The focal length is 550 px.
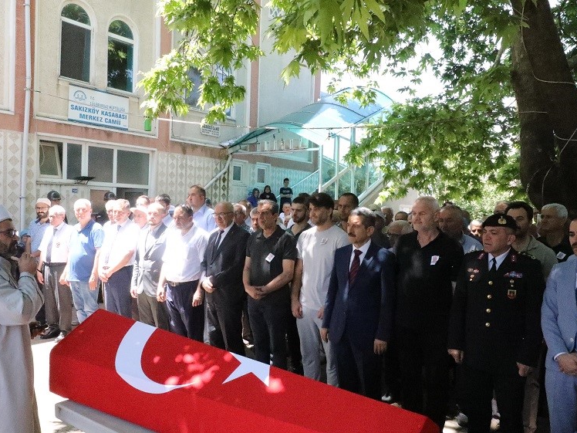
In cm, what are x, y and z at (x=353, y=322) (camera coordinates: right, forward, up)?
(59, 496, -95)

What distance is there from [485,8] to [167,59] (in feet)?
15.9

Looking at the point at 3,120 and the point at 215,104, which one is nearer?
the point at 215,104

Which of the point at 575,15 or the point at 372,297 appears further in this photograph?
the point at 575,15

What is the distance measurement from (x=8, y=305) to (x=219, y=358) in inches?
54.3

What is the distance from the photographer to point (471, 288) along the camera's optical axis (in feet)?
14.4

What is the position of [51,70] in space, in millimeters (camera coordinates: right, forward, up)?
(-5630, 12732, 3461)

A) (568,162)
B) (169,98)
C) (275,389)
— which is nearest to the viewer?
(275,389)

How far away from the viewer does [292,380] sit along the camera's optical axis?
3.30 meters

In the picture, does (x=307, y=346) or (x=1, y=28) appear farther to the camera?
(x=1, y=28)

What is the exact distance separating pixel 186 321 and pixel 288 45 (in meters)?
3.47

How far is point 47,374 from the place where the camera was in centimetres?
609

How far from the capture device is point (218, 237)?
6412mm

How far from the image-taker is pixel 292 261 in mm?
5691

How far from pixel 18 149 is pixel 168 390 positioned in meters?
10.5

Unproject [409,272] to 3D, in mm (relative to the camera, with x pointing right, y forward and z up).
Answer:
(1068, 4863, -490)

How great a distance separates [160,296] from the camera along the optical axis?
261 inches

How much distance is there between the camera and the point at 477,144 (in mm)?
9363

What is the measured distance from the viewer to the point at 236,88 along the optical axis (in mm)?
8208

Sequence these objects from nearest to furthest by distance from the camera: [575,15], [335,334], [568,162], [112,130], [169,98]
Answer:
[335,334] → [568,162] → [169,98] → [575,15] → [112,130]

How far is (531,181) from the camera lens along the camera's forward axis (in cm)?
712

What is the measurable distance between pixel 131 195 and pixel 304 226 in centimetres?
988

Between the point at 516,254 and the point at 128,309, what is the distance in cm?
500
